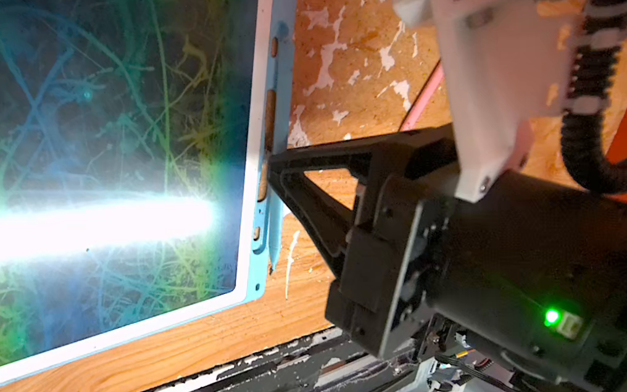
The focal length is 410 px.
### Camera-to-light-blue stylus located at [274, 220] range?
0.265 meters.

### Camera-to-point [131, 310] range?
0.206 meters.

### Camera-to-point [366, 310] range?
0.169 meters.

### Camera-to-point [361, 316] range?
0.171 meters.

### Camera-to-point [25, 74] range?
0.142 meters.

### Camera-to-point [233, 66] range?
0.209 meters.

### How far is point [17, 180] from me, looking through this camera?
0.149 meters.

